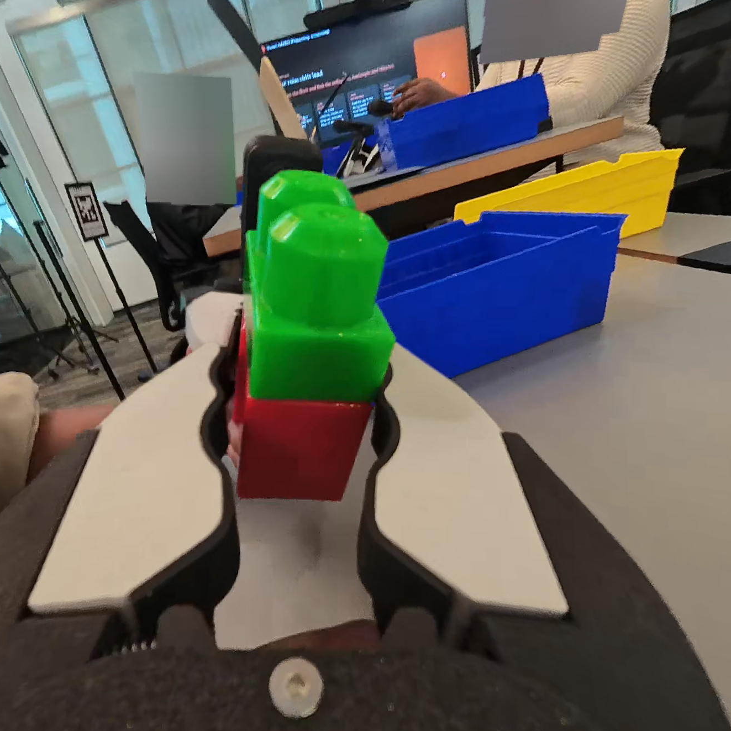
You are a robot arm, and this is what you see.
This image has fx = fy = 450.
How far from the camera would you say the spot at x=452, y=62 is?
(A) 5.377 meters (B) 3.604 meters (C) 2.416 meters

B

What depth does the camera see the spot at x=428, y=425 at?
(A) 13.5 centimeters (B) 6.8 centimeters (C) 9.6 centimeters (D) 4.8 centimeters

C

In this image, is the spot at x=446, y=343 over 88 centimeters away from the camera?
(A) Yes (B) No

B

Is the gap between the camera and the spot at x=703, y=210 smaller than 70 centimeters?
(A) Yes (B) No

B

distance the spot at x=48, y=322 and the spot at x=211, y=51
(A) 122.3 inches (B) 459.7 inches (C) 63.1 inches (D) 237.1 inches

A

